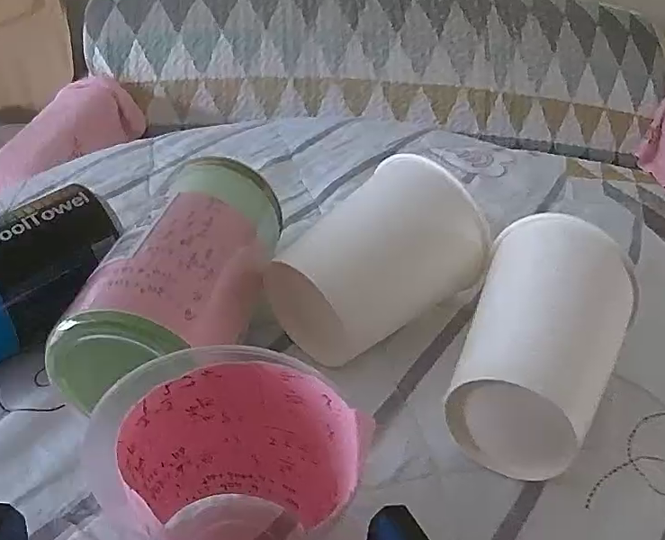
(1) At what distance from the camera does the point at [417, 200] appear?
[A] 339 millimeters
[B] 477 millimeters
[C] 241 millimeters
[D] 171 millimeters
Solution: [C] 241 millimeters
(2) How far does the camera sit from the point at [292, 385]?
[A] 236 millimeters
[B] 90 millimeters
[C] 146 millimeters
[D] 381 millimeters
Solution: [C] 146 millimeters
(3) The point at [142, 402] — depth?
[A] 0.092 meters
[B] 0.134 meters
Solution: [B] 0.134 meters
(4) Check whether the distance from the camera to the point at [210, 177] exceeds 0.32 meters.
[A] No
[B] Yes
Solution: [A] No
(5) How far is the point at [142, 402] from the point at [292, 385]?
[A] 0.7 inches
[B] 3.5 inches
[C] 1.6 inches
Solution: [C] 1.6 inches
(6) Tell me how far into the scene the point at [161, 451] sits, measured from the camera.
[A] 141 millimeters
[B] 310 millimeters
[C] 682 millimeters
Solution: [A] 141 millimeters
